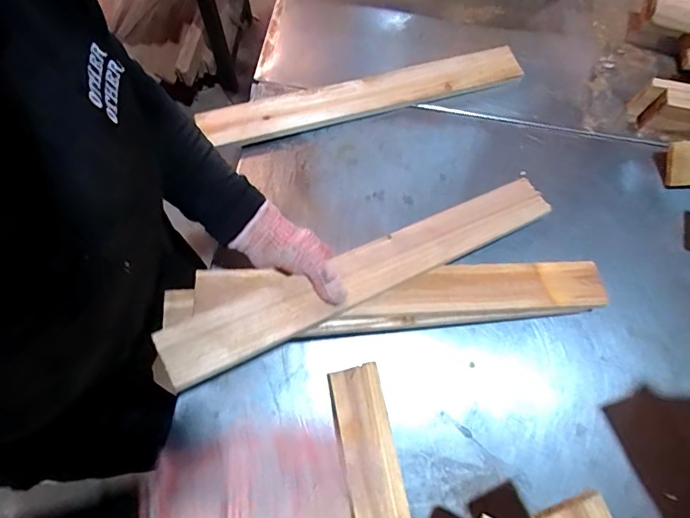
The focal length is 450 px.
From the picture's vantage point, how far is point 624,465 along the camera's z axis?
52.2cm

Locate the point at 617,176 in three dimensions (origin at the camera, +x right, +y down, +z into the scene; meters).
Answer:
(0.389, -0.117, 0.637)

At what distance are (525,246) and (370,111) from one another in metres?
0.291

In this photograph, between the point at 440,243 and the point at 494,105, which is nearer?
the point at 440,243

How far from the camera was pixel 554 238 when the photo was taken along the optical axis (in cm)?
62.8

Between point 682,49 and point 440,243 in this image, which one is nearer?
point 440,243

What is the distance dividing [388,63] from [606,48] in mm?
342

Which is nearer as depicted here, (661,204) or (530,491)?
(530,491)

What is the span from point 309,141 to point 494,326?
0.354 metres

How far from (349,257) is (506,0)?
1.846ft

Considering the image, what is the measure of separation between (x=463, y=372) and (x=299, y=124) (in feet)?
1.311

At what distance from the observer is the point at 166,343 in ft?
1.402

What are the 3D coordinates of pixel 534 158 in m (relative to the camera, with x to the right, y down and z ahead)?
(0.268, -0.142, 0.633)

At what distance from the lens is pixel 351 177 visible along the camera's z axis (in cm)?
62.4

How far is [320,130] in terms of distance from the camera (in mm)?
635

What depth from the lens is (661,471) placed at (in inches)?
20.43

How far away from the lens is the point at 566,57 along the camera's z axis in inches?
27.62

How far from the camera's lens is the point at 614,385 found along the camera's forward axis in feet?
1.802

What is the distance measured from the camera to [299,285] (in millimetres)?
478

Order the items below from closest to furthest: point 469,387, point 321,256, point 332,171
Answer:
point 321,256
point 469,387
point 332,171

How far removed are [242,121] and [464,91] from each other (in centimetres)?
32.9

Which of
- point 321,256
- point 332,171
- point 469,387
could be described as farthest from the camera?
point 332,171

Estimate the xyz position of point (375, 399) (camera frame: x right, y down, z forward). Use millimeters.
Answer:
(35, 162, 514)
